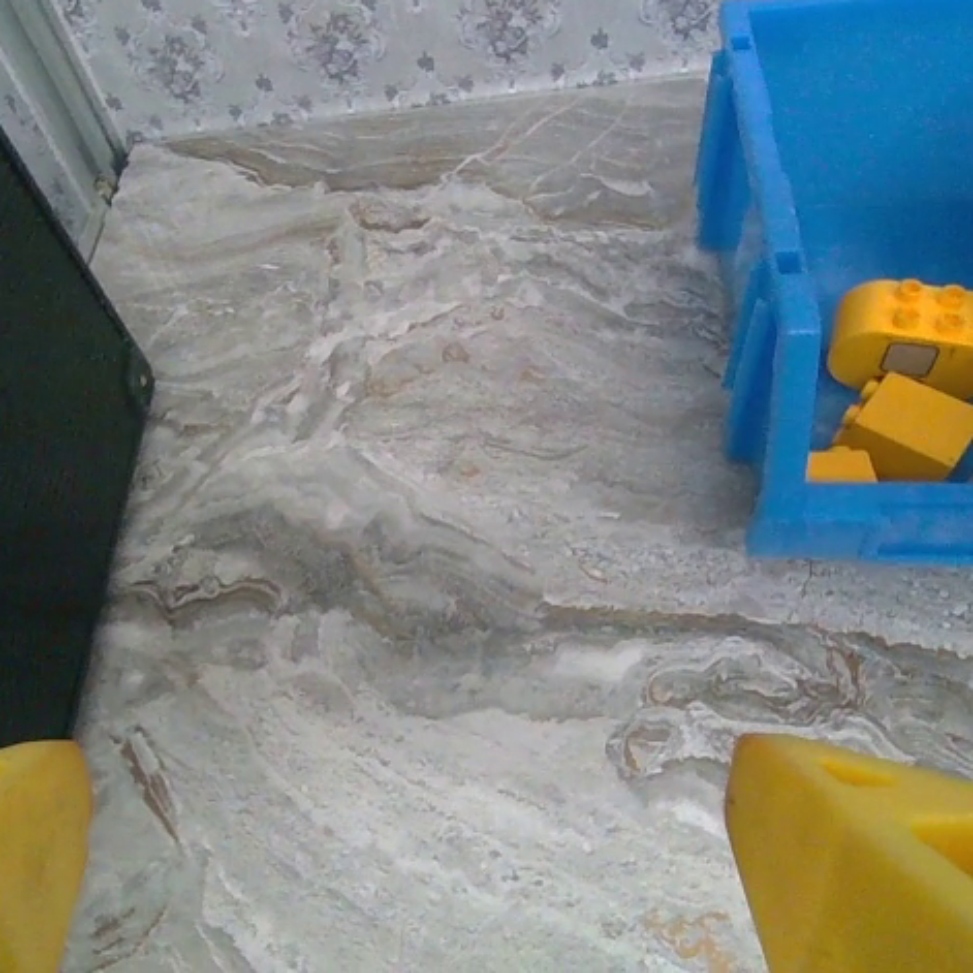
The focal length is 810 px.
Looking down the gripper's axis, how far ahead of the tips is the blue bin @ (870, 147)? A rough figure will do. 36cm
Tell me whether the yellow lego @ (907, 327) is left or right of the end effector. right
In the wrist-mounted camera's picture, how far above or below the tool's aim does the blue bin appear? A rough figure will do. up: 5cm
How far does the hand have to reach forward to get level with the yellow lego @ (907, 327)? A rough figure will do. 26cm
